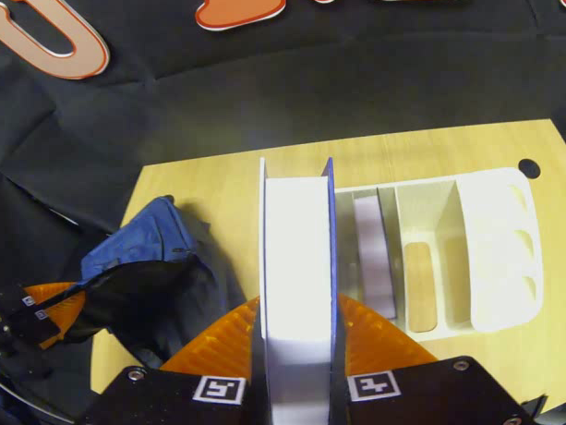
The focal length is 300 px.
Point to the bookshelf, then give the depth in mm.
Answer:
(498, 241), 307 mm

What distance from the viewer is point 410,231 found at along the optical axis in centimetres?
48.3

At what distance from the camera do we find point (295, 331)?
0.411 ft

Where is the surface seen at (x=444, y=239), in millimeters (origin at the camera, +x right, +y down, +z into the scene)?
(255, 56, 418)

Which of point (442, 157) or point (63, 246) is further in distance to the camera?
point (63, 246)

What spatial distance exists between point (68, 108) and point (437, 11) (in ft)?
2.33

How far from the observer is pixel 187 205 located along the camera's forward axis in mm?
681

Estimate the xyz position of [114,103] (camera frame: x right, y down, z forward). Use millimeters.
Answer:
(-335, -231, 474)

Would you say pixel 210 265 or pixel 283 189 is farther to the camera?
pixel 210 265

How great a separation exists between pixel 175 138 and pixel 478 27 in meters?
0.63

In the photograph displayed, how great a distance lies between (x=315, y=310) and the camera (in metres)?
0.13

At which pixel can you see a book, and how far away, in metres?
(298, 269), 0.131 metres

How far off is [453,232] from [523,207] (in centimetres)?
11.1

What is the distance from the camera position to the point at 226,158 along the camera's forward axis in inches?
27.70

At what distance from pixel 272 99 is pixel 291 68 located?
0.303 feet

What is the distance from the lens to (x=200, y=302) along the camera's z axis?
0.51 meters

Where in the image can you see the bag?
(147, 278)

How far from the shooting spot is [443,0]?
22.0cm

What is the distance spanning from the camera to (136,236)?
549mm

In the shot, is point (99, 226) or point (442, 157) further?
point (99, 226)
